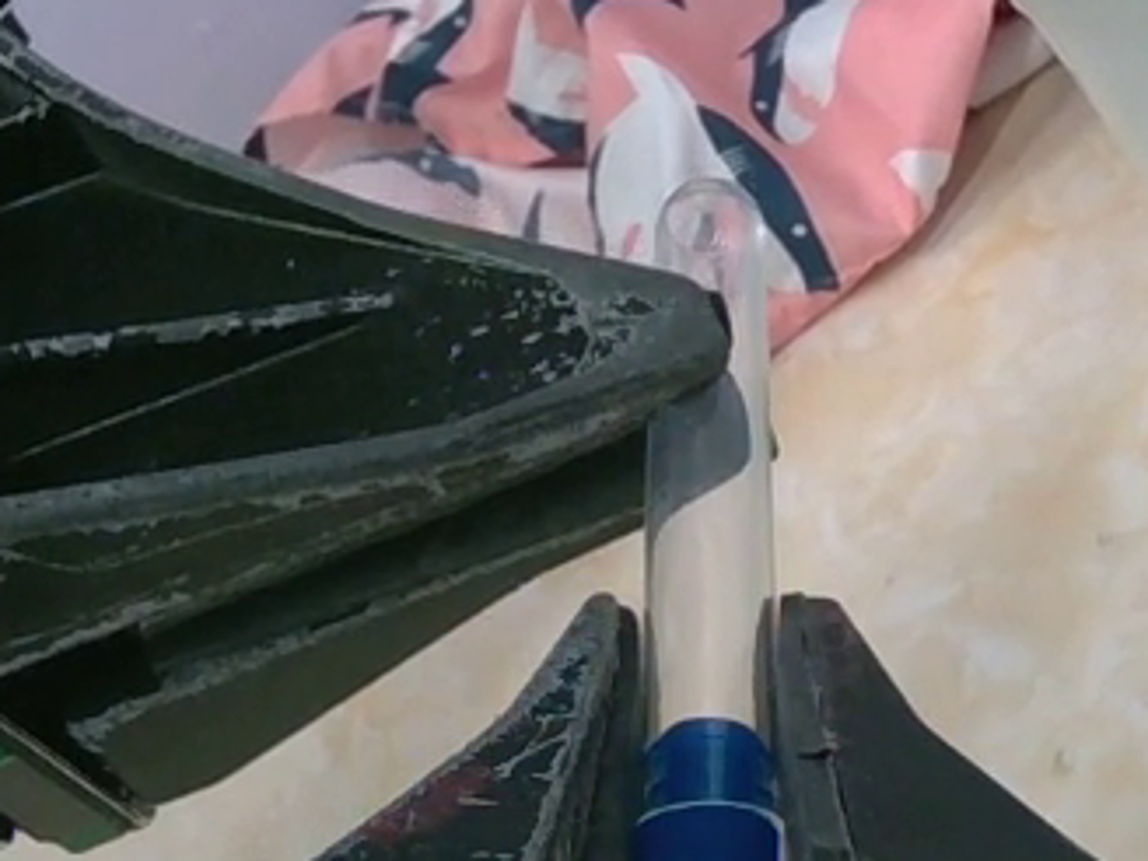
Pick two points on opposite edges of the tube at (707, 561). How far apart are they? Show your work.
Actual size ~ 1.1 cm
Edges: (649, 561), (771, 561)
Size in the image = 771 - 649 = 122 px
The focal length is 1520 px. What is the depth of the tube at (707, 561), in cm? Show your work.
Distance = focal length * actual size / size in the image = 1520 * 1.1 / 122 = 13.7 cm
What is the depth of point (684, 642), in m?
0.133
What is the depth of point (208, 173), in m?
0.170
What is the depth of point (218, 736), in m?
0.169
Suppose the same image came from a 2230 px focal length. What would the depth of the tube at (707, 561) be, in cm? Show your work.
Distance = focal length * actual size / size in the image = 2230 * 1.1 / 122 = 20.1 cm
